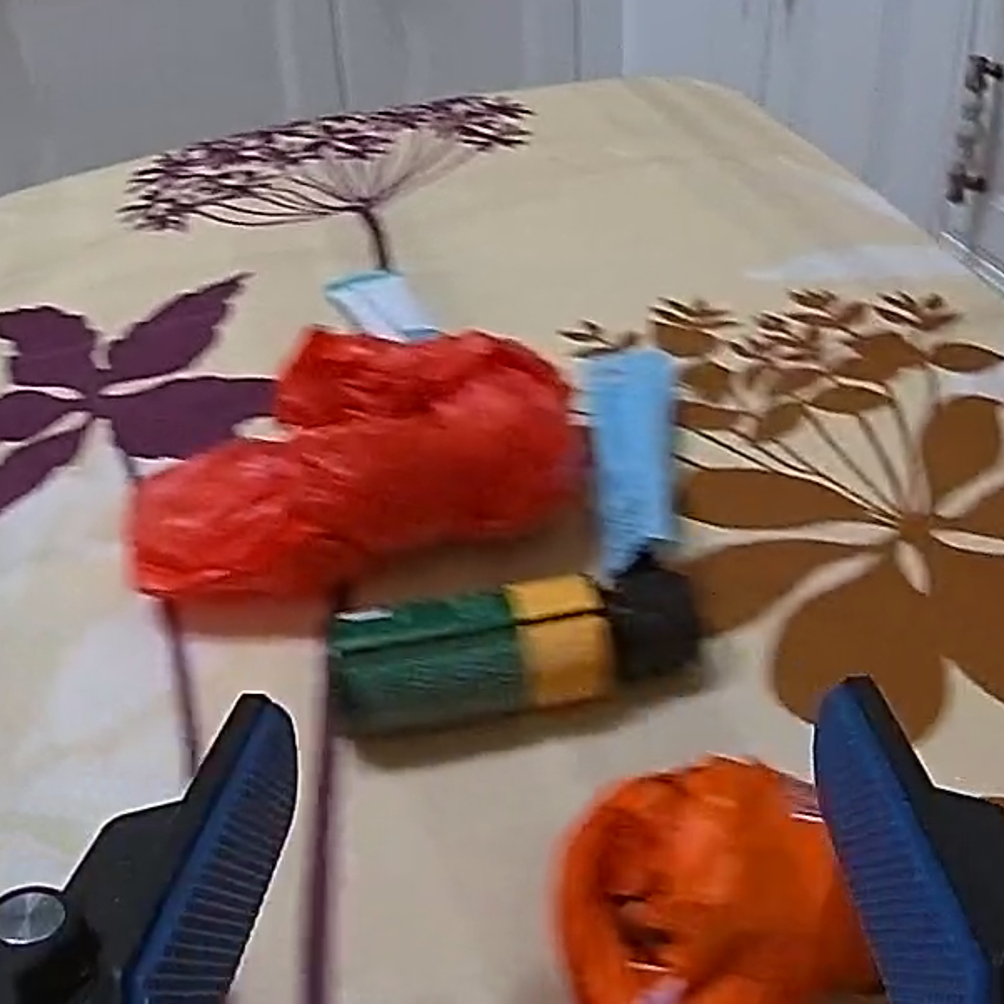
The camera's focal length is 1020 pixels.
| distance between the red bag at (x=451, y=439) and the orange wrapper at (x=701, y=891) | 11 centimetres |
